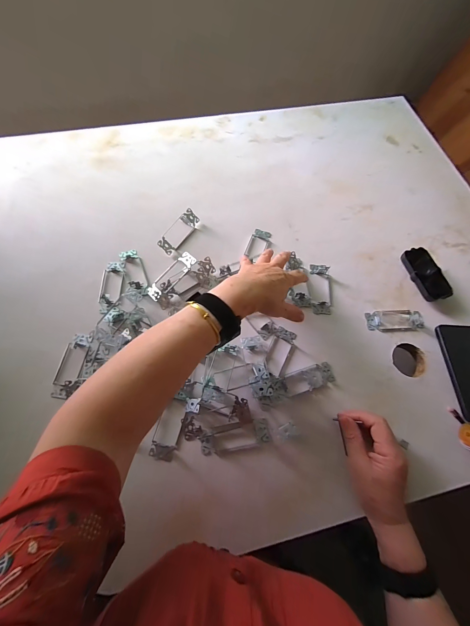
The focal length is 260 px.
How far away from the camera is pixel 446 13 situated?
3.465 feet

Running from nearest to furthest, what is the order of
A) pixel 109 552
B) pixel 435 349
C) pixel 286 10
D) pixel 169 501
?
pixel 109 552, pixel 169 501, pixel 435 349, pixel 286 10

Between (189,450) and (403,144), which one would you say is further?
(403,144)

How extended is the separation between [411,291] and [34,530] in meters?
0.608

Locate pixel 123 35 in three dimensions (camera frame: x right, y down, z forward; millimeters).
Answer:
(-456, -1139, 1066)

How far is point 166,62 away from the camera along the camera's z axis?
1213mm

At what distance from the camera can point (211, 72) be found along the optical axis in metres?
1.326

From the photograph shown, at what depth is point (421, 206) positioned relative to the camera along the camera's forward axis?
576 mm

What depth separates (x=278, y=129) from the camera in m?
0.663

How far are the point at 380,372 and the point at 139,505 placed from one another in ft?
1.379

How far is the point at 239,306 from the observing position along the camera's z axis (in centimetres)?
32.1

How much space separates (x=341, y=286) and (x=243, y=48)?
1490 mm

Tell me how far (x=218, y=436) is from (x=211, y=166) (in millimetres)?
578

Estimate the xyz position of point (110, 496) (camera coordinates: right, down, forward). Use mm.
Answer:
(-107, 159, 225)

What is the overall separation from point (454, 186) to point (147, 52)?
1.356 m

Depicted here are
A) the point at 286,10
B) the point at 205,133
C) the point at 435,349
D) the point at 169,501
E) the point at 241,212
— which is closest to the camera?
the point at 169,501

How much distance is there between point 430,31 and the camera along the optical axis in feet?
3.609

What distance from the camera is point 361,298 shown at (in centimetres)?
49.8

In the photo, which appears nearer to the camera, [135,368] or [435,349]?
[135,368]

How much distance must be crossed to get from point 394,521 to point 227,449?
0.226m

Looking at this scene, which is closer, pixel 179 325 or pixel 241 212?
pixel 179 325

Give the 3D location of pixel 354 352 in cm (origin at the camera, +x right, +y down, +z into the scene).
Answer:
(21.0, 7.0, 45.6)

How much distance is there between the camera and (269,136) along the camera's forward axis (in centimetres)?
65.5
